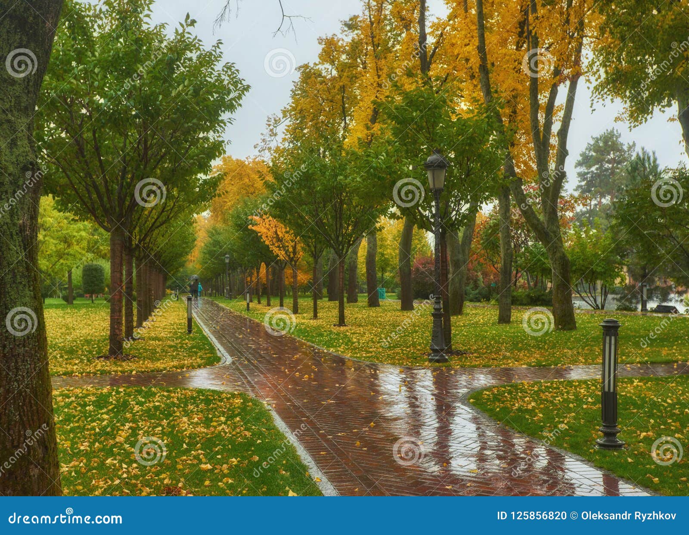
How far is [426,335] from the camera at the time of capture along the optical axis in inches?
689

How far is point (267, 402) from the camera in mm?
8500

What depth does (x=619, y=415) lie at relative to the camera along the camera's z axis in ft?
24.2

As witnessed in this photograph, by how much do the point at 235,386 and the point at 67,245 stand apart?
35.2 m

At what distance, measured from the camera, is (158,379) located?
10.2 meters

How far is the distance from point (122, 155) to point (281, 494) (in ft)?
31.7

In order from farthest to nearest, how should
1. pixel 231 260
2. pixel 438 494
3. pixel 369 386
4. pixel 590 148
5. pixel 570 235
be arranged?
pixel 590 148, pixel 231 260, pixel 570 235, pixel 369 386, pixel 438 494

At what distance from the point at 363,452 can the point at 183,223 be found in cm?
1866

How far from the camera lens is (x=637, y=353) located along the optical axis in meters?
12.9

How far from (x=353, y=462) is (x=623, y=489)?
2407 millimetres

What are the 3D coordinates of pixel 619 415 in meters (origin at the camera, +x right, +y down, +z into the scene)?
(3.57, 1.93, 7.38)

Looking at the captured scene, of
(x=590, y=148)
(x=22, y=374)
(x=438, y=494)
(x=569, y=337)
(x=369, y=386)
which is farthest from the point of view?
(x=590, y=148)

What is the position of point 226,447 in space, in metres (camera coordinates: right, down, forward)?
(-1.27, 1.93, 6.10)

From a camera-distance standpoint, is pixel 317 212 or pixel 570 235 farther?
pixel 570 235

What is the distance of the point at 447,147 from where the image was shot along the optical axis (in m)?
12.8

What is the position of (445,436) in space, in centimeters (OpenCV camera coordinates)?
(117, 195, 658)

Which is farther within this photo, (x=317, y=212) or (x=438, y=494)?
(x=317, y=212)

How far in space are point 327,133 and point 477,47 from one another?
1234cm

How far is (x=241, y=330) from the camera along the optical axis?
69.9ft

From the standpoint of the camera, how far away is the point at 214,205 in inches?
2276

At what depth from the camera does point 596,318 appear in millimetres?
23859

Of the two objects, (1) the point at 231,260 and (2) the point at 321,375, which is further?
(1) the point at 231,260
